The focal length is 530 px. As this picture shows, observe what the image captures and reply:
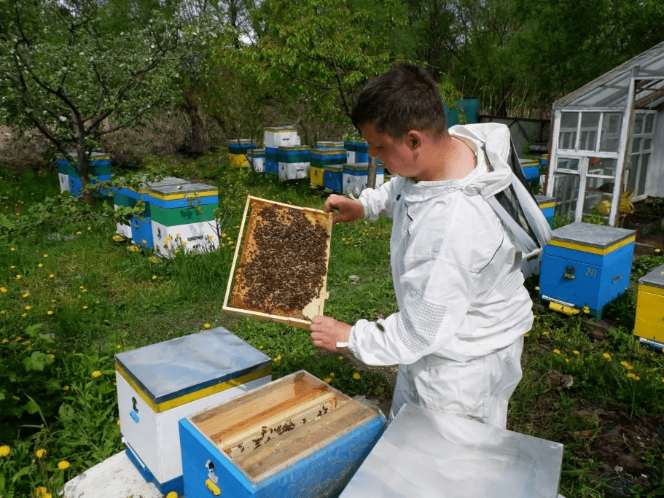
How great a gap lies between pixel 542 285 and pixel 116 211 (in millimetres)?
3652

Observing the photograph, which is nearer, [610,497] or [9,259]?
[610,497]

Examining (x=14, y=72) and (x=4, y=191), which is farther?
(x=4, y=191)

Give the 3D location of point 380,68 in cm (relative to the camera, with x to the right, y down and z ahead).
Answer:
(85, -314, 917)

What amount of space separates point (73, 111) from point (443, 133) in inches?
310

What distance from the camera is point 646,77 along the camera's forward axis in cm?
640

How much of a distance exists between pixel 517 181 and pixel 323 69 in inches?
317

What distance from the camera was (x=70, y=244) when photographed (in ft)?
22.0

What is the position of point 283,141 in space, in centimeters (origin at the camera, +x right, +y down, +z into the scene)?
(-112, -246, 1218)

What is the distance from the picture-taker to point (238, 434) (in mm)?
1845

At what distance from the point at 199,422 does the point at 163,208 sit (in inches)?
162

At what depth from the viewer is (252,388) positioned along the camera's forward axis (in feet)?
7.64

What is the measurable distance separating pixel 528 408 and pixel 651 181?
7.22 meters

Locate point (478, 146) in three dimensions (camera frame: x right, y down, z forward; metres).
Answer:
(0.49, -0.34, 1.77)

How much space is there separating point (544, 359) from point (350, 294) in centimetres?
193

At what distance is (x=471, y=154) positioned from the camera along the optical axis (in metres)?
1.76

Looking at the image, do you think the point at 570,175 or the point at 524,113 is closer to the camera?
the point at 570,175

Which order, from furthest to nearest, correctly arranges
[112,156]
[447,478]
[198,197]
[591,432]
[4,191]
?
[112,156], [4,191], [198,197], [591,432], [447,478]

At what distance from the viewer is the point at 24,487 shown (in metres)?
2.52

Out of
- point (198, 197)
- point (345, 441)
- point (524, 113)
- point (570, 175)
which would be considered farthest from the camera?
point (524, 113)

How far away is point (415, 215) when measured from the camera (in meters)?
1.69

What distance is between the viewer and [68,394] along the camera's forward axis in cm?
317

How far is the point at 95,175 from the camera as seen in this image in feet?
29.7
